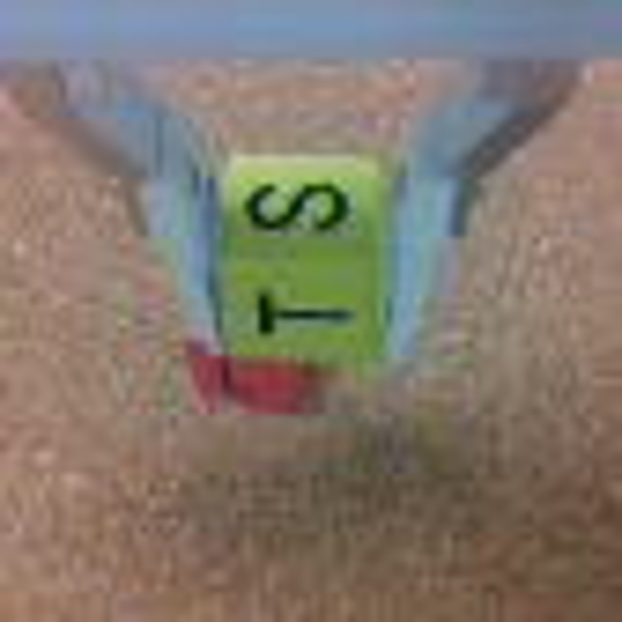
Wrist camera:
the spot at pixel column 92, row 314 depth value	12 inches
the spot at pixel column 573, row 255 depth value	12 inches
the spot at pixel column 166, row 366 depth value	11 inches
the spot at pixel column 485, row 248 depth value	12 inches
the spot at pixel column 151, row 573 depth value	9 inches
